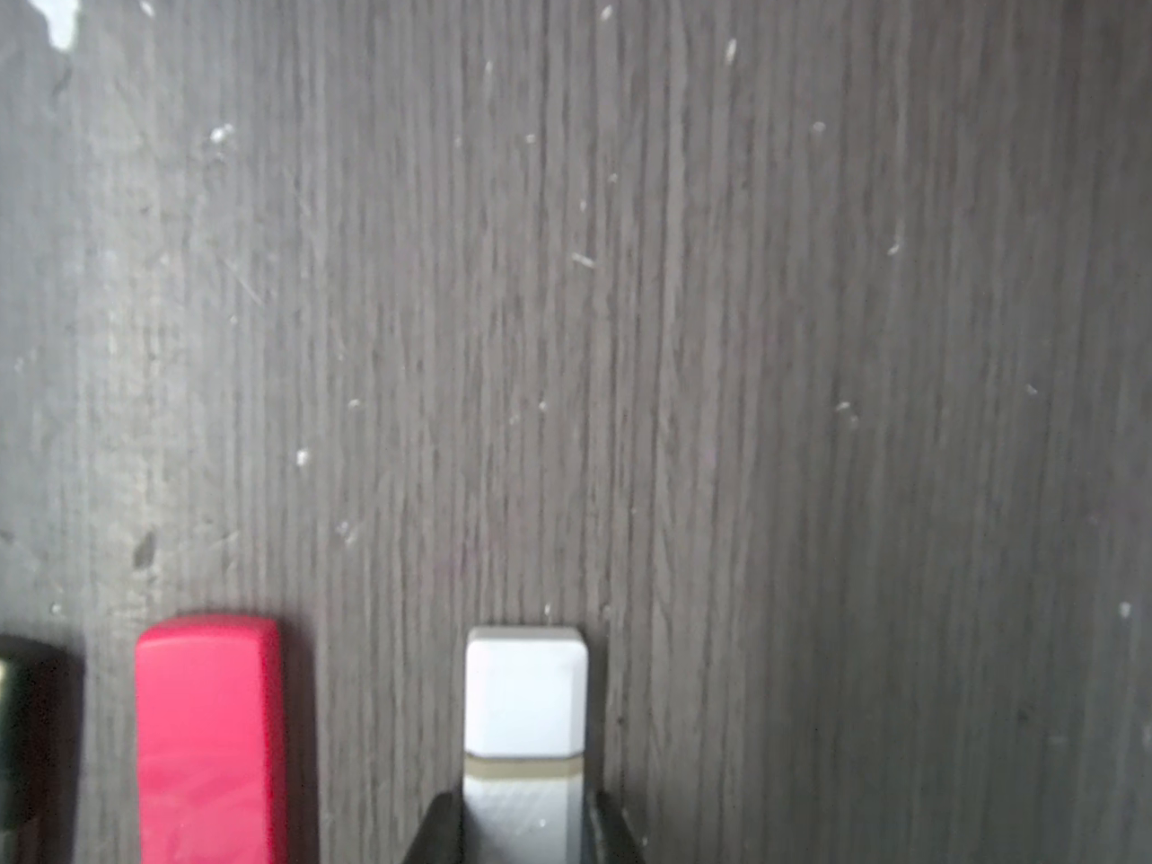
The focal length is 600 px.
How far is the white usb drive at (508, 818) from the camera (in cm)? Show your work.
Actual size ≈ 1.7 cm
Edge pixels: (466, 818), (581, 820)
Apparent size = √((581 - 466)² + (820 - 818)²) = 115 px
Depth = focal length · actual size / apparent size = 600 · 1.7 / 115 = 8.9 cm
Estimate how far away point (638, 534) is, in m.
0.095
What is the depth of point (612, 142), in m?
0.091
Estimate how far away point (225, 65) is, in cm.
8.7
